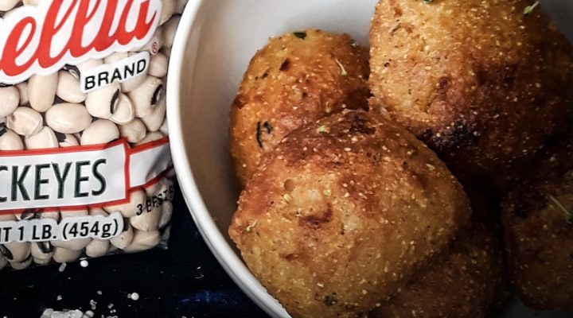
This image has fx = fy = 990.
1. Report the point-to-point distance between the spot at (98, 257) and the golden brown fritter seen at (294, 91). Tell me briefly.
Just about 3.6 in.
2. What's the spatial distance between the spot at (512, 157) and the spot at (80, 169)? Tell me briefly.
4.9 in or so.
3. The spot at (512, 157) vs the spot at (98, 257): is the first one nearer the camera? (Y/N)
Y
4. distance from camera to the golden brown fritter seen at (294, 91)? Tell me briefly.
Maybe 10.8 in.
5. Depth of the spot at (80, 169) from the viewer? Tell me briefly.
11.6 in.
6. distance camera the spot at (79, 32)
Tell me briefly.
About 10.9 in from the camera.
